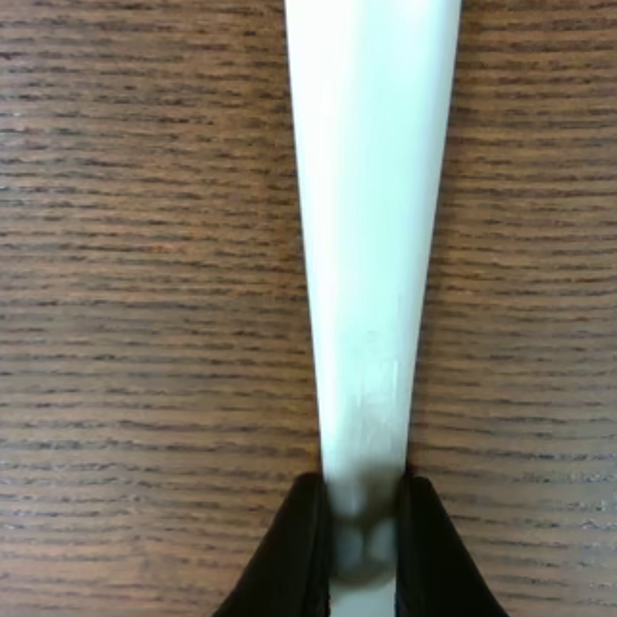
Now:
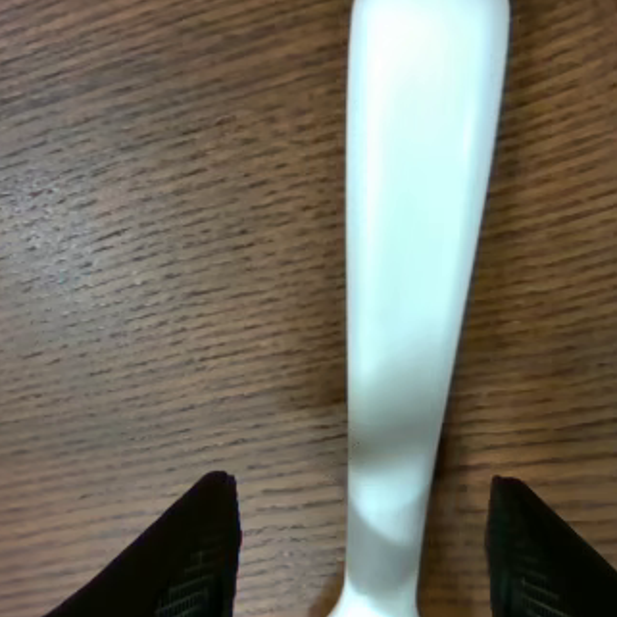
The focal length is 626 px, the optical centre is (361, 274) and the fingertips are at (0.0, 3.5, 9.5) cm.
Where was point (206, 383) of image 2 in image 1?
[81, 278]
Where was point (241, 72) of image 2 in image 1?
out of view
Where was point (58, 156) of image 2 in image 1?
out of view
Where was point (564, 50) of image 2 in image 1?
[612, 3]
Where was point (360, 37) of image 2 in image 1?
out of view
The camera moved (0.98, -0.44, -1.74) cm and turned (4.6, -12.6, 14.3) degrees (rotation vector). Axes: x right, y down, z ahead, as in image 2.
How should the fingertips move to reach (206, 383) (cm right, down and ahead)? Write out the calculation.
Match in image 1: (81, 278)
Lens distortion: small
Without the rotation = (81, 278) rotated by (-4.6, 12.6, -14.3) degrees = (246, 375)
Shift in x = 246 - 206 = 40 px
Pixels from centre = 246 - 361 = -115 px
Depth = (focal length × move right - pixels from centre × move ahead) / shift = (626 × 0.98 - (-115) × (-1.74)) / 40 = (613.48 - 200.1) / 40 = 413.38 / 40 = 10.3 cm
Right of the camera = (x - centre x) × depth / focal length = (206 - 361) × 10.3 / 626 = -2.6 cm
Down from the camera = (y - centre y) × depth / focal length = (383 - 274) × 10.3 / 626 = 1.8 cm
From the fingertips = (right, down, depth) - fingertips = (-2.6, 1.8, 10.3) - (0.0, 3.5, 9.5) = (-2.6, -1.7, 0.8) cm
Would closing now pinch that exact spot? maybe
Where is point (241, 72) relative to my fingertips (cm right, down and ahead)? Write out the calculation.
Match in image 1: out of view, so can't triangulate
Depth by eye ≈ 9.8 cm
Right of the camera = (x - centre x) × depth / focal length = (241 - 361) × 9.8 / 626 = -1.9 cm
Down from the camera = (y - centre y) × depth / focal length = (72 - 274) × 9.8 / 626 = -3.2 cm
From the fingertips = (right, down, depth) - fingertips = (-1.9, -3.2, 9.8) - (0.0, 3.5, 9.5) = (-1.9, -6.7, 0.3) cm
Would closing now pinch that exact spot? no
